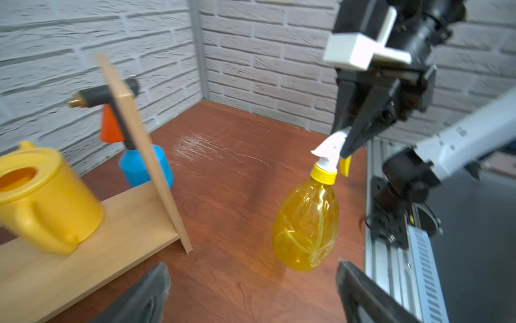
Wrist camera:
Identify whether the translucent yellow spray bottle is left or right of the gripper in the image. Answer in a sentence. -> To center on the translucent yellow spray bottle, the arm must translate right.
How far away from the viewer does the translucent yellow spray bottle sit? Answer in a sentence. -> The photo places the translucent yellow spray bottle at a depth of 23.5cm.
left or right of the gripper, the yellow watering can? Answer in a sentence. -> The side of the gripper that the yellow watering can is on is the left.
